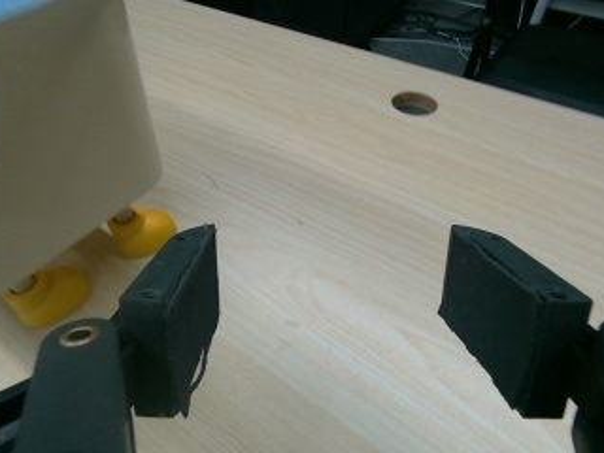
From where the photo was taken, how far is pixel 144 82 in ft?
1.57

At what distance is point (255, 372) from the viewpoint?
24.2 cm

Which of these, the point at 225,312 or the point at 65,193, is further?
the point at 225,312

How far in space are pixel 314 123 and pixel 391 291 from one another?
8.26 inches

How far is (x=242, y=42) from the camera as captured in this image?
550 millimetres

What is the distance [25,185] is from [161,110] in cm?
27.6

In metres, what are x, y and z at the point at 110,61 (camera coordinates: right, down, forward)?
(-0.089, -0.077, 0.188)

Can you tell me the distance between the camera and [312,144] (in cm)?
39.5

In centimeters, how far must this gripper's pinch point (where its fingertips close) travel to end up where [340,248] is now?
19.6

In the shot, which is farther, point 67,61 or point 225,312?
point 225,312

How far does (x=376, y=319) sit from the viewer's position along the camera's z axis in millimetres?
266

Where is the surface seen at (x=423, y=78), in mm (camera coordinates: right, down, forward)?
(144, -175, 485)

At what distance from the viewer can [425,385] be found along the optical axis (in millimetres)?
238

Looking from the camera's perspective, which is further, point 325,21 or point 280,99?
point 325,21

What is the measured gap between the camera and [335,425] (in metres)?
0.22

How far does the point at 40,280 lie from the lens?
252 millimetres

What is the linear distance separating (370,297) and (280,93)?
0.912ft

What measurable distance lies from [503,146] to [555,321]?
0.37m

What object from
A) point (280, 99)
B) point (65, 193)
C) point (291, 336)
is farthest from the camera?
point (280, 99)

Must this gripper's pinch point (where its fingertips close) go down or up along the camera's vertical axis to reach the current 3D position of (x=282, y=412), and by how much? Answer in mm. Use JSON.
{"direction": "down", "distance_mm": 95}

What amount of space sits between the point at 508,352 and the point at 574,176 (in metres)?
0.36

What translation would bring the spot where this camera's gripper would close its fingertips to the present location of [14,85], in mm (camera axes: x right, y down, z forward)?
(-120, -64, 45)

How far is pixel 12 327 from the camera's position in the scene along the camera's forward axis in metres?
0.26

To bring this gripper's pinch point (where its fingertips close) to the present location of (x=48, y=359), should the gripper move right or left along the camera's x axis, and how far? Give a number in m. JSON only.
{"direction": "left", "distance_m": 0.044}

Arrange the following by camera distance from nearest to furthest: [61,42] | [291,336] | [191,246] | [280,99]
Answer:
[191,246] → [61,42] → [291,336] → [280,99]

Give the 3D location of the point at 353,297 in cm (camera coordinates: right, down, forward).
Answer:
(3.5, 4.8, 27.8)
